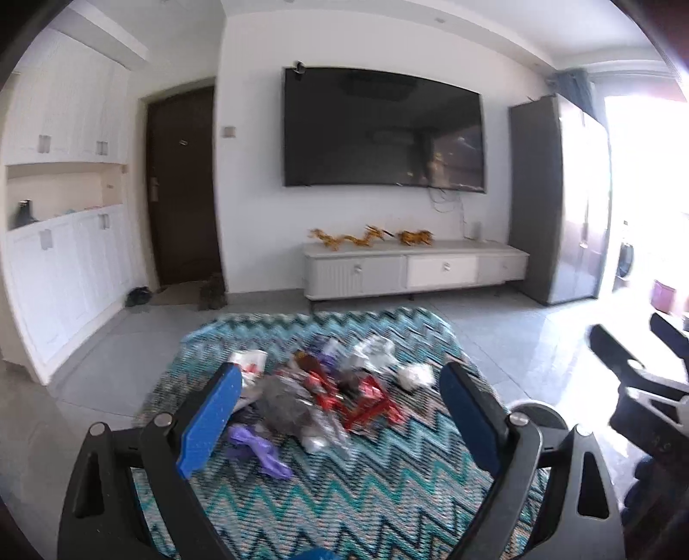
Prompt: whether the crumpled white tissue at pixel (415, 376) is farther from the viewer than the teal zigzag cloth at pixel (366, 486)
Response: yes

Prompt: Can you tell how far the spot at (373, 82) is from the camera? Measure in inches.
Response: From the viewpoint of this photo, the spot at (373, 82) is 56.5 in away.

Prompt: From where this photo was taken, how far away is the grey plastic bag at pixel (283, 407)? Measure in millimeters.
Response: Seen from the camera, the grey plastic bag at pixel (283, 407) lies at a depth of 308 mm.

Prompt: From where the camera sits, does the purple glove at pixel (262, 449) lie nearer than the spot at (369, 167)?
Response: yes

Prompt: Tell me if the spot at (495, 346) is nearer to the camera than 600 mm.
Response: no

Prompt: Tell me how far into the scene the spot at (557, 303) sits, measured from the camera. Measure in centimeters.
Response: Along the camera's viewing axis, the spot at (557, 303) is 169.3 cm out.

